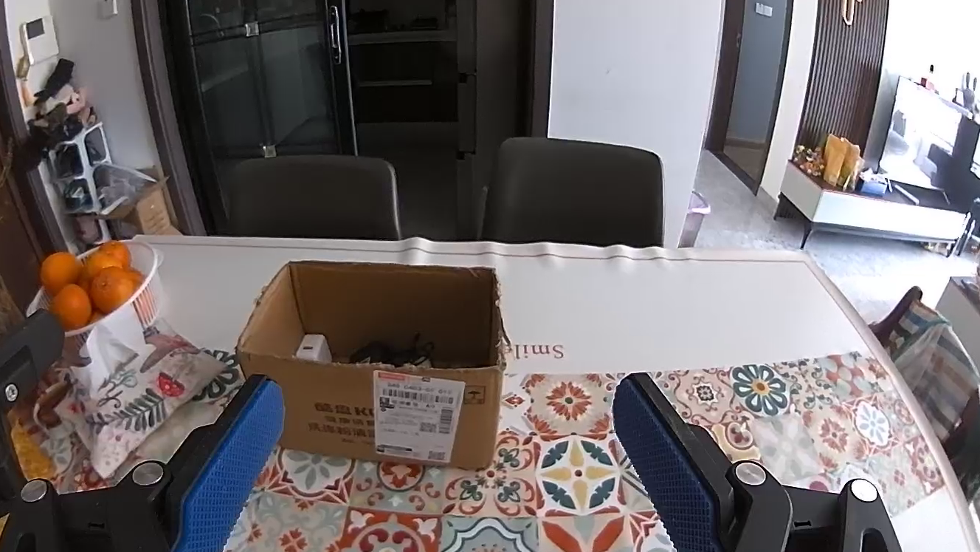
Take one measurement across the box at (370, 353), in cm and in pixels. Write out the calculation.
True span ≈ 20.5 cm
Edges: (366, 458), (375, 264)
Span in pixels = √((375 − 366)² + (458 − 264)²) = 194 px
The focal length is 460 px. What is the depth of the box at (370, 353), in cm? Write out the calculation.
Depth = focal length × true span / span in pixels = 460 × 20.5 / 194 = 48.6 cm
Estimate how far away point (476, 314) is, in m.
0.503
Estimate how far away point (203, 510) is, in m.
0.069
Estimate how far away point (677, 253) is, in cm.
76.3
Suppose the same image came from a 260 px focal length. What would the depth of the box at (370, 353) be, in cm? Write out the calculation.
Depth = focal length × true span / span in pixels = 260 × 20.5 / 194 = 27.5 cm
